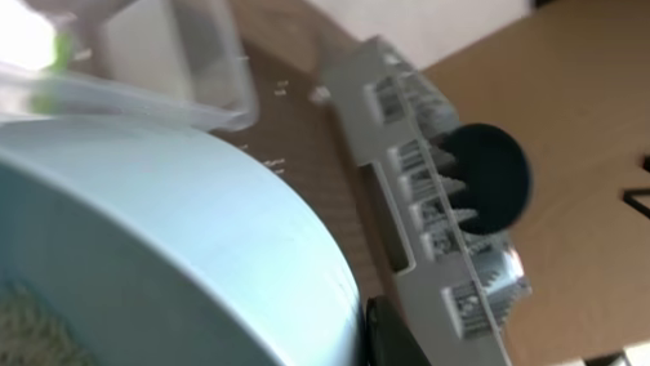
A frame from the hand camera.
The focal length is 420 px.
- the point at (446, 76) depth value: 43 inches
- distant one of the point at (534, 348), the point at (388, 184): the point at (534, 348)
- the point at (262, 258) depth (from camera): 3 inches
- the point at (155, 307) distance from viewpoint: 5 inches
